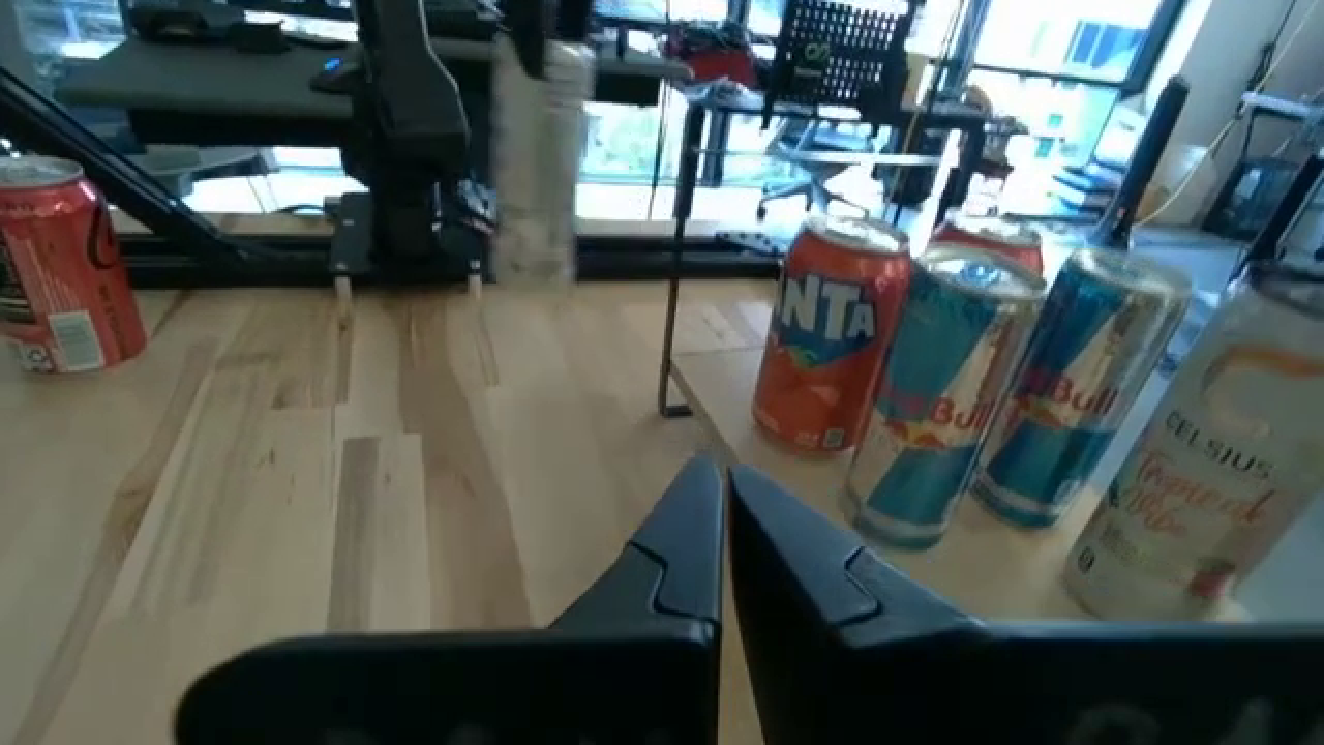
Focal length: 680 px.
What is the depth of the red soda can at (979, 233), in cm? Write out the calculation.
Physical size ≈ 5.3 cm
Edge pixels: (945, 222), (1041, 253)
Apparent size = √((1041 - 945)² + (253 - 222)²) = 101 px
Distance = focal length × physical size / apparent size = 680 × 5.3 / 101 = 35.7 cm
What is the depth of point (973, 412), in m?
0.276
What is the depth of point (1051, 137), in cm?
454.6
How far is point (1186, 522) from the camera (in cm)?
25.9
